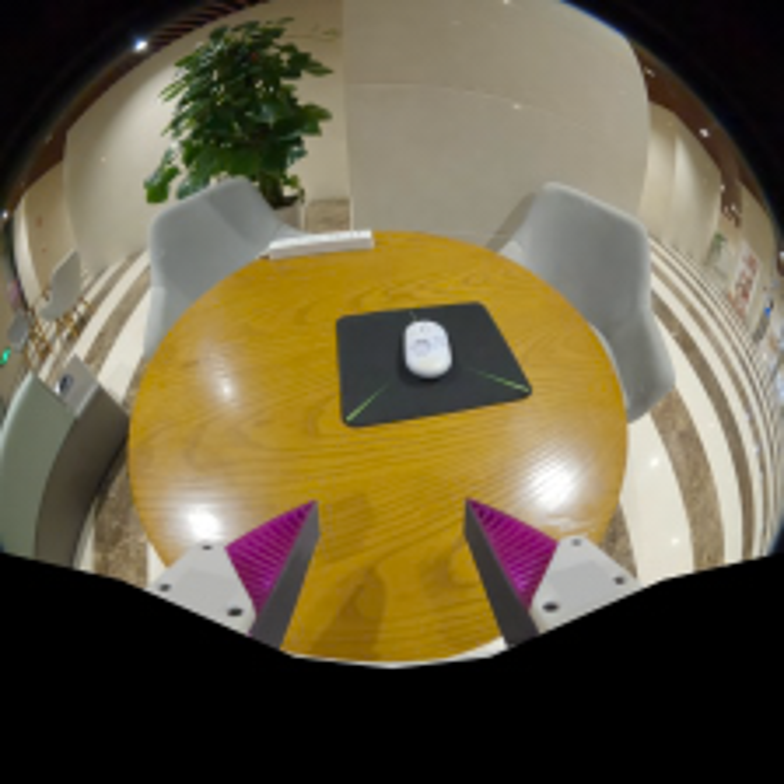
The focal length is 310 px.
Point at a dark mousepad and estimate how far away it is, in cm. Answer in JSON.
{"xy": [376, 386], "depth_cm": 38.5}
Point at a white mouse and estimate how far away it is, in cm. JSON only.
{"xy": [425, 344], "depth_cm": 39.3}
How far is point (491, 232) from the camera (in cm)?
108.4
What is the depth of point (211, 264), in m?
0.978
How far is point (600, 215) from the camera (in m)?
0.763
